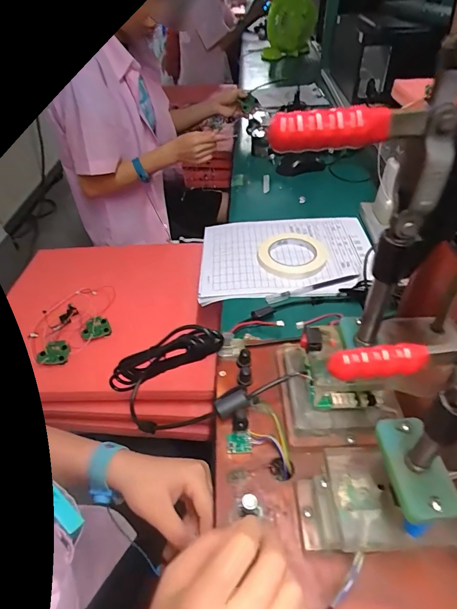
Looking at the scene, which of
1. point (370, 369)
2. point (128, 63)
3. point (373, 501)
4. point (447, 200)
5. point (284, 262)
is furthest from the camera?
point (128, 63)

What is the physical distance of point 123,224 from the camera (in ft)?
3.201

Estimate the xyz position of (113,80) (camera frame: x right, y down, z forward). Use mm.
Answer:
(-220, -427, 739)

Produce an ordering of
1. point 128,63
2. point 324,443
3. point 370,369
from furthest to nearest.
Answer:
point 128,63 → point 324,443 → point 370,369

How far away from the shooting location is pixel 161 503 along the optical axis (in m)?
0.347

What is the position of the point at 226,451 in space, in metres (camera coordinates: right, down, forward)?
(-0.002, 0.127, 0.336)

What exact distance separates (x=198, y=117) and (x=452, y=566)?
1087 mm

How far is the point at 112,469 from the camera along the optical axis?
14.66 inches

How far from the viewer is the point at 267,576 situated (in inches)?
8.98

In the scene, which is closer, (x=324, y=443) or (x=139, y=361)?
(x=324, y=443)

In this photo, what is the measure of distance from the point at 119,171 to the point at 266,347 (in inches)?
25.61

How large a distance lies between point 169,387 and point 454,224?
510 mm

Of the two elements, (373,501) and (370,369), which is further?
(373,501)

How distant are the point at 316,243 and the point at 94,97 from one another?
51.8 centimetres

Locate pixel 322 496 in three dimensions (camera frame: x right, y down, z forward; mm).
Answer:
(71, 144, 292)

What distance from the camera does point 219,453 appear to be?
0.337 metres

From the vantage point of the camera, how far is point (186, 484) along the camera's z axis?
34.9 centimetres

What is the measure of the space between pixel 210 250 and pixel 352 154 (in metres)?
0.458

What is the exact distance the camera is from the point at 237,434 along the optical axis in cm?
34.3

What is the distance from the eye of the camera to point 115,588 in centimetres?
52.6

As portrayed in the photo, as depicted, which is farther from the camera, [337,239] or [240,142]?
[240,142]

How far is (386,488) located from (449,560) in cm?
7.2

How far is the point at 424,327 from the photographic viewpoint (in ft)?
1.171
